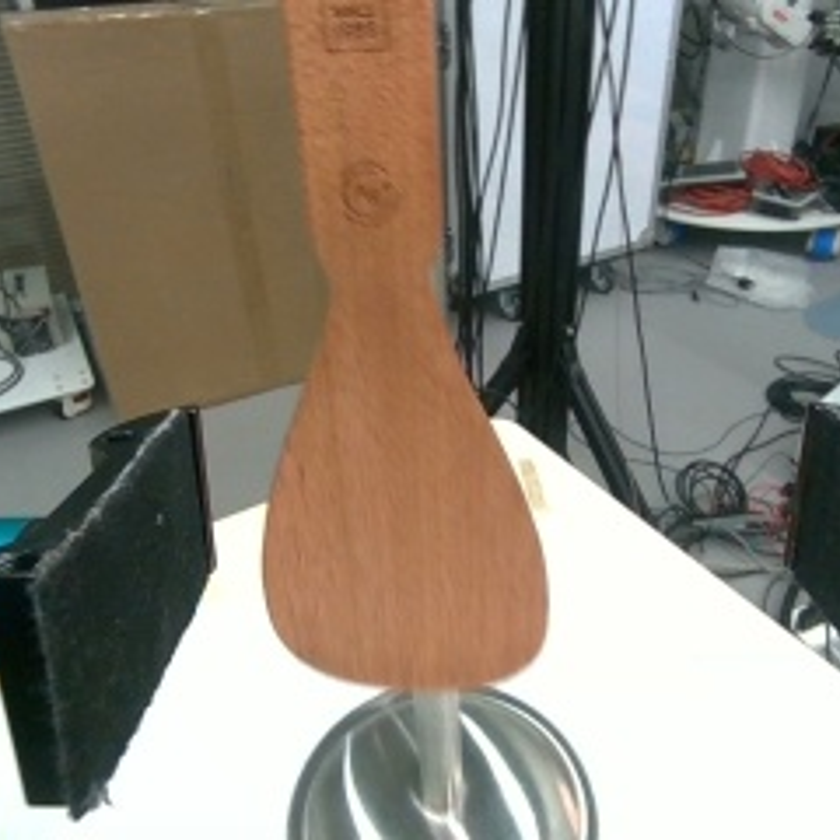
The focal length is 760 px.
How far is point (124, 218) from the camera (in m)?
1.626
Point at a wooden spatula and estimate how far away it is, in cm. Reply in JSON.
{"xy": [442, 551], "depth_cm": 18.4}
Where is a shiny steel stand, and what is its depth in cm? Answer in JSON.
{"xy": [442, 764], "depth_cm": 33.3}
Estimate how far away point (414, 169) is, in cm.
14.6
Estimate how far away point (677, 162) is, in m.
2.827
